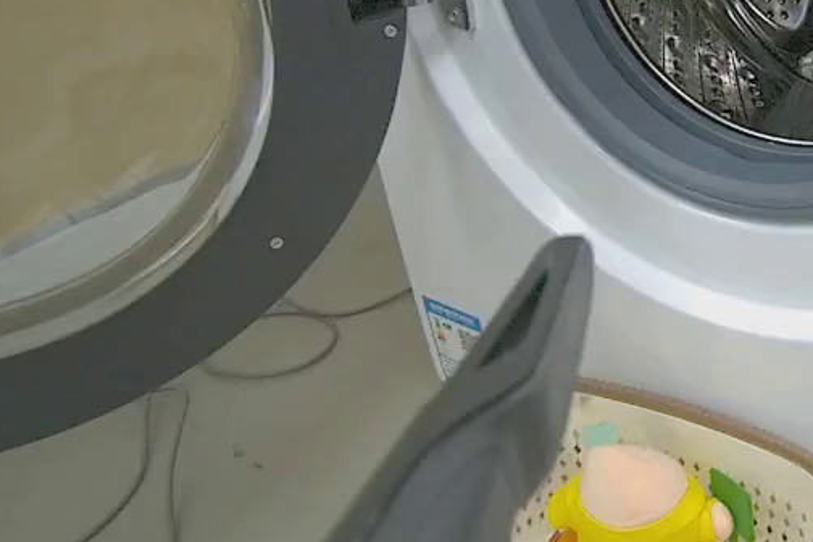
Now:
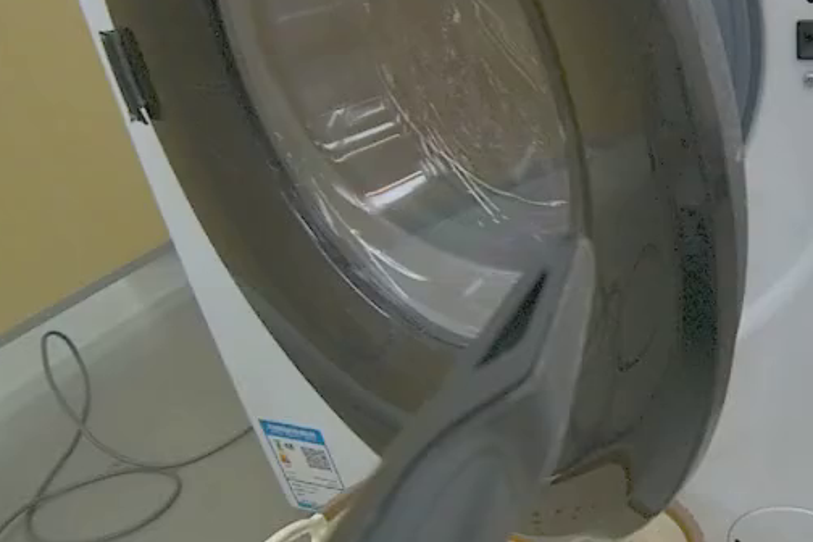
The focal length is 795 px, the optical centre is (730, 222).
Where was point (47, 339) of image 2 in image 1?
hidden
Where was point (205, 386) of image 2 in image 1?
[365, 242]
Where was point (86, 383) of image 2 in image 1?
hidden
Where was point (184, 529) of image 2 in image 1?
[338, 381]
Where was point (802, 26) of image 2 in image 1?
out of view
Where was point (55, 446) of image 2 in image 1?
hidden
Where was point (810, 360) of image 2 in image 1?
out of view
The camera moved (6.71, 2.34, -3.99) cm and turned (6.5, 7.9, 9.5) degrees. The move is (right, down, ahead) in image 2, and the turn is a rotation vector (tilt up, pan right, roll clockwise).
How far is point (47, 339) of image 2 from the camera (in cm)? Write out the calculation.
In image 1: hidden, so can't triangulate
Estimated depth: about 104.6 cm
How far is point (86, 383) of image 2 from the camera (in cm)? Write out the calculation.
In image 1: hidden, so can't triangulate
Estimated depth: about 103.0 cm
